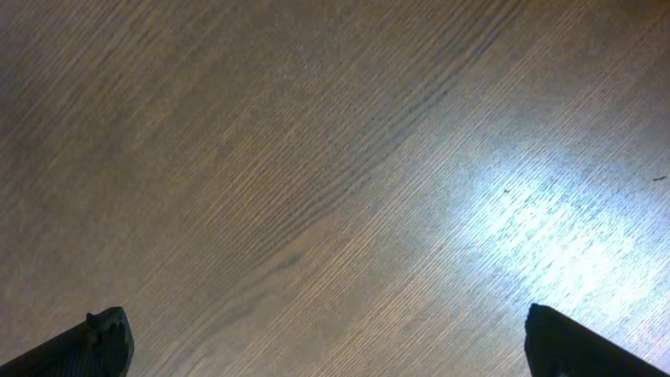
Depth estimate for the point at x=350, y=99, please.
A: 0.145 m
B: 0.078 m
C: 0.271 m
Answer: C
Depth estimate for the point at x=379, y=30, please.
A: 0.167 m
B: 0.266 m
Answer: B
Depth estimate for the point at x=1, y=286, please.
A: 1.152 m
B: 0.261 m
C: 0.548 m
Answer: B
Depth estimate for the point at x=240, y=259, please.
A: 0.585 m
B: 1.231 m
C: 2.592 m
D: 0.278 m
Answer: D
Depth estimate for the point at x=248, y=251, please.
A: 0.278 m
B: 0.167 m
C: 0.463 m
D: 0.770 m
Answer: A
Depth estimate for the point at x=242, y=360, please.
A: 0.625 m
B: 0.134 m
C: 0.289 m
Answer: C
Find the distance between the point at x=246, y=295 and the camera.
A: 0.283 m
B: 0.528 m
Answer: A
